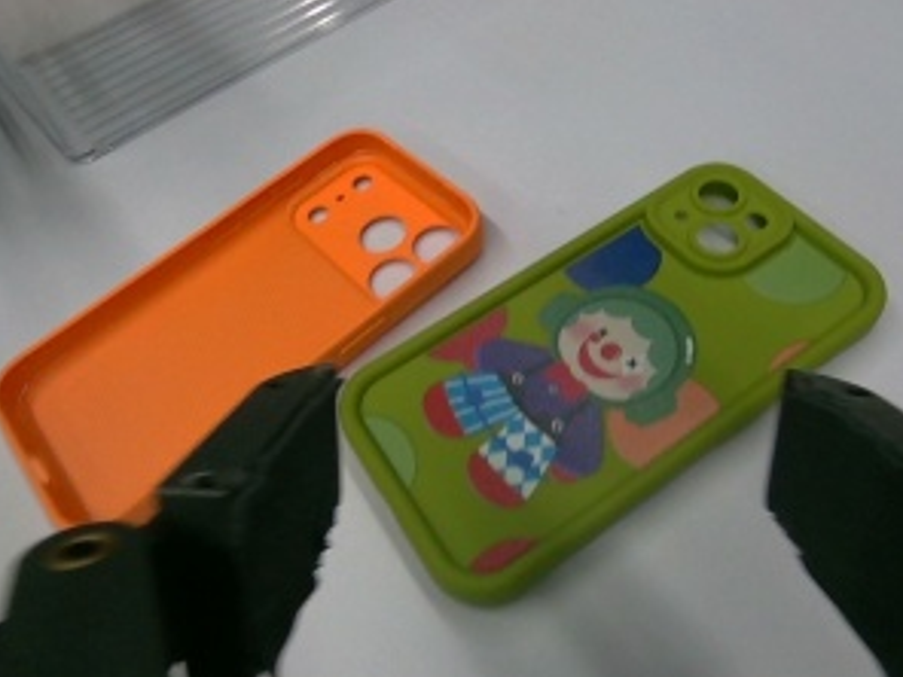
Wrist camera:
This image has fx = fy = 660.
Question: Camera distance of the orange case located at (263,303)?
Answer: ~8.6 inches.

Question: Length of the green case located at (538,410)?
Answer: ~5.8 inches.

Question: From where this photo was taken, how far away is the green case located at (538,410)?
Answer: ~7.0 inches.

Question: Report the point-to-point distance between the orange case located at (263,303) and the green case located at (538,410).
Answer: ~4.0 inches.

